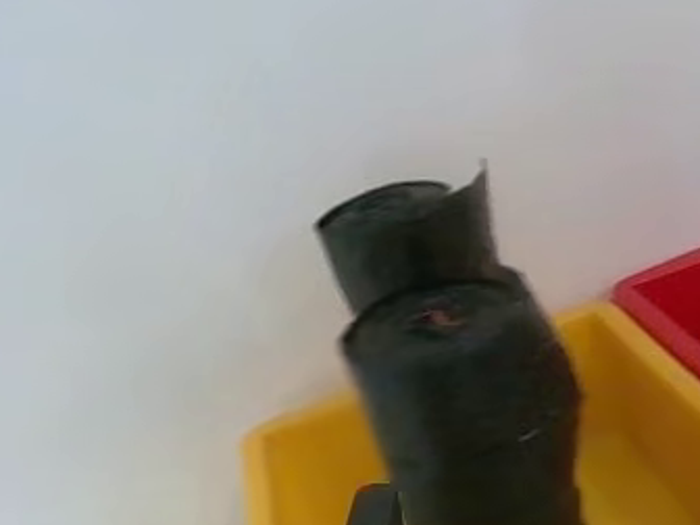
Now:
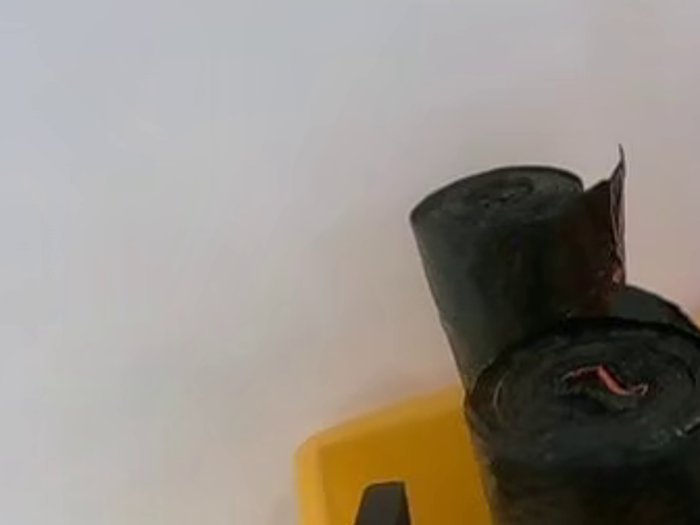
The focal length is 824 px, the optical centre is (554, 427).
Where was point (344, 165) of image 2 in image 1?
[262, 193]
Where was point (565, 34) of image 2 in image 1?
[442, 74]
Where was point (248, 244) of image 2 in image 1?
[184, 264]
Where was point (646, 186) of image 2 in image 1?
[526, 197]
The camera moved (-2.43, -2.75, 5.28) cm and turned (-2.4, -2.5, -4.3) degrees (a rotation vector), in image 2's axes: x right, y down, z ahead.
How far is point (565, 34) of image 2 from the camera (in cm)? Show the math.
In image 1: (442, 74)
Lens distortion: small
Corrected for the turn = (442, 74) rotated by (2.4, 2.5, 4.3) degrees = (505, 28)
Parallax in x = 505 - 565 = -60 px
Pixels from centre = 505 - 554 = -49 px
Depth = (focal length * move right - pixels from centre * move ahead) / parallax = (824 * (-2.43) - (-49) * 5.28) / (-60) = (-2002.32 - (-258.72)) / (-60) = -1743.6 / (-60) = 29.1 cm
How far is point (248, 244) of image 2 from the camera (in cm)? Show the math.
In image 1: (184, 264)
Lens distortion: small
Corrected for the turn = (184, 264) rotated by (2.4, 2.5, 4.3) degrees = (237, 205)
Parallax in y = 205 - 244 = -39 px
Pixels from centre = 205 - 427 = -222 px
Depth = (focal length * move down - pixels from centre * move ahead) / parallax = (824 * (-2.75) - (-222) * 5.28) / (-39) = (-2266 - (-1172.16)) / (-39) = -1093.84 / (-39) = 28.0 cm
